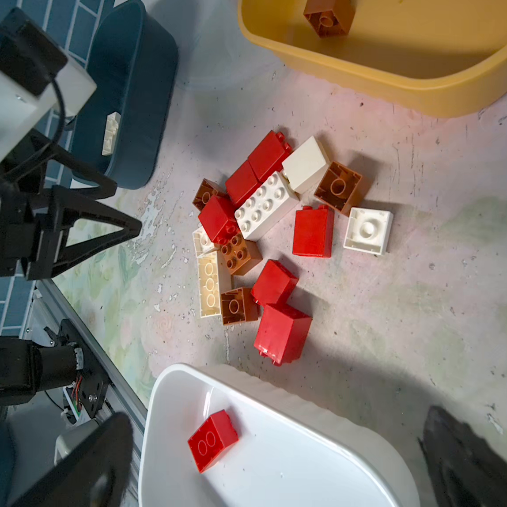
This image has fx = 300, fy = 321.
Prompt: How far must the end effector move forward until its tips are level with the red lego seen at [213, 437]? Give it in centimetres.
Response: 12.4 centimetres from the fingertips.

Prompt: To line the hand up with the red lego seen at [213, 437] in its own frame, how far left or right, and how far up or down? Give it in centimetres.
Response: In the tool frame, pointing the fingers straight at the red lego seen at [213, 437] calls for a shift of 5.5 centimetres to the left and 19.9 centimetres down.

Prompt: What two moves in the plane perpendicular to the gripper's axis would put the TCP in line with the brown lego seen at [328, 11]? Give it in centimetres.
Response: The in-plane displacement from the gripper axis to the brown lego seen at [328, 11] amounts to 5.0 centimetres to the right and 14.5 centimetres up.

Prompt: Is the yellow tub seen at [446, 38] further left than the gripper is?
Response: no

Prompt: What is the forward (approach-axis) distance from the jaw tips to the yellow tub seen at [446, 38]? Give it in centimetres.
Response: 21.0 centimetres.

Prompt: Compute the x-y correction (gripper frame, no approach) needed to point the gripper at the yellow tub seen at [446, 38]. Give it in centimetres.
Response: Move 13.4 centimetres to the right and 12.1 centimetres up.

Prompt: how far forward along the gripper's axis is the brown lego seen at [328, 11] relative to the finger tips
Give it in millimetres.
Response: Estimated 256 millimetres.

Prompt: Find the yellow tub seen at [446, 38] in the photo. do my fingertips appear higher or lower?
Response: In the photo, the fingertips appear lower than the yellow tub seen at [446, 38].

